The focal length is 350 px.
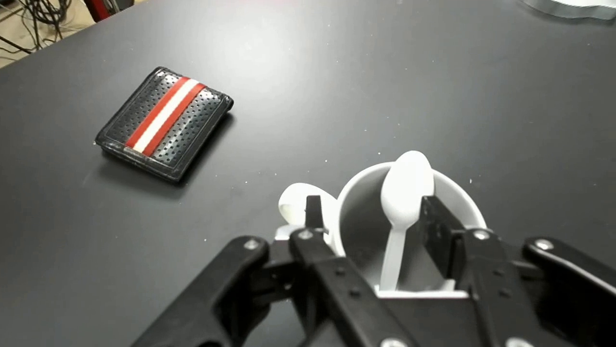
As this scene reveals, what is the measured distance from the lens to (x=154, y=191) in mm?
325

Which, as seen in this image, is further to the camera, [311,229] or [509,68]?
[509,68]

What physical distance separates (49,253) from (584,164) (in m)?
0.52

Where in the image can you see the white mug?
(359,227)

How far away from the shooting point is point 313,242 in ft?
0.40

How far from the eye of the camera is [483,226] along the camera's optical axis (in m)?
0.19

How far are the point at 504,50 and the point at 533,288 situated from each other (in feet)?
1.42

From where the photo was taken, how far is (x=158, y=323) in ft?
0.28

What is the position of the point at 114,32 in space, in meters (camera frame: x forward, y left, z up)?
(0.418, 0.231, 0.170)

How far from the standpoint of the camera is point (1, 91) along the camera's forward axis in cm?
36.7

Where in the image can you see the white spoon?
(407, 187)

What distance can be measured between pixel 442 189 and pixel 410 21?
0.34 meters

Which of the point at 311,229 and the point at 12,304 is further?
the point at 12,304

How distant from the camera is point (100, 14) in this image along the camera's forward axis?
1.833ft

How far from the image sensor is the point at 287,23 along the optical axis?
17.63 inches

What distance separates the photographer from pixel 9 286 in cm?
27.9

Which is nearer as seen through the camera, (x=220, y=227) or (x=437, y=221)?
(x=437, y=221)

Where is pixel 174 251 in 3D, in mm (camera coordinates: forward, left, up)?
(301, 115, -65)

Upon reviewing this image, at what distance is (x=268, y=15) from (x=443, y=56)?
0.23 metres
